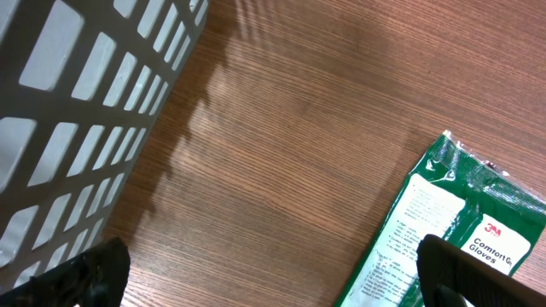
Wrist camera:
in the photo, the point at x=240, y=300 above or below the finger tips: below
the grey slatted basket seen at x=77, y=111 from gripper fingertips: 3.6 inches
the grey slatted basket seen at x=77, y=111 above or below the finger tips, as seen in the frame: above
